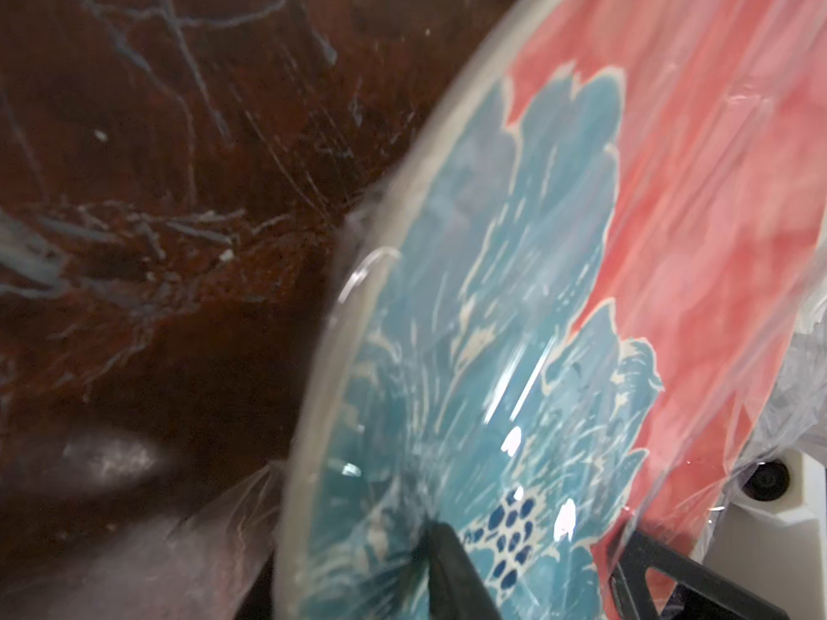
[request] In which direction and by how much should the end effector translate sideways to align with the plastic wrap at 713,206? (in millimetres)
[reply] 103 mm right or so.
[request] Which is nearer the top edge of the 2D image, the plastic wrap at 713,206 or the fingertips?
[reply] The plastic wrap at 713,206 is closer to the top edge than the fingertips.
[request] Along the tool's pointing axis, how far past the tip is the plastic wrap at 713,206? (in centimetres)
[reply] Around 6.2 cm forward.
